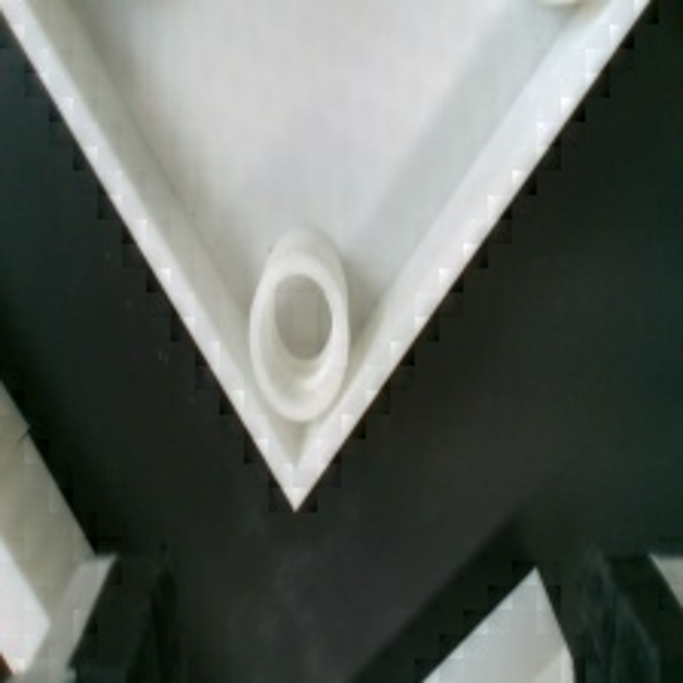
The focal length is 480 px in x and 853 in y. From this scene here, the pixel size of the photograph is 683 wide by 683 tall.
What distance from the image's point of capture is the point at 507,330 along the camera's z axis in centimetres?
18.4

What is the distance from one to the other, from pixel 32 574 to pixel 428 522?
146 mm

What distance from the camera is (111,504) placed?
19.1 centimetres

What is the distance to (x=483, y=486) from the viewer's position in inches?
7.68

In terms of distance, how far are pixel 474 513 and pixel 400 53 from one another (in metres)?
0.106

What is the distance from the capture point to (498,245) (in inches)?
7.02

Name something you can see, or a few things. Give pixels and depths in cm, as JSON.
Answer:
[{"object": "round socket", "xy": [297, 318], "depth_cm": 18.2}]

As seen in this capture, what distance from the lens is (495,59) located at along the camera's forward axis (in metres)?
0.165

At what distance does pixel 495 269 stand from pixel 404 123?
0.153 feet

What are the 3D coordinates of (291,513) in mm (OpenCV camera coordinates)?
(-22, 41, 195)

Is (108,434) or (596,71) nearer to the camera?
(596,71)

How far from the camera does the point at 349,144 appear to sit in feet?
0.554

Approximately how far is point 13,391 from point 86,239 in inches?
1.80

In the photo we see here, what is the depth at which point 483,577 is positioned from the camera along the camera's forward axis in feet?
0.665

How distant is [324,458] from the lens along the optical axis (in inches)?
6.42

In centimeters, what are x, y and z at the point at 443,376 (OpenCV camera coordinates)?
(3.8, 0.9, 18.7)

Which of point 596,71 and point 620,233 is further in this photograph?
point 620,233

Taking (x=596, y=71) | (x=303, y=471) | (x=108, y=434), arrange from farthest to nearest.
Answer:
(x=108, y=434)
(x=303, y=471)
(x=596, y=71)
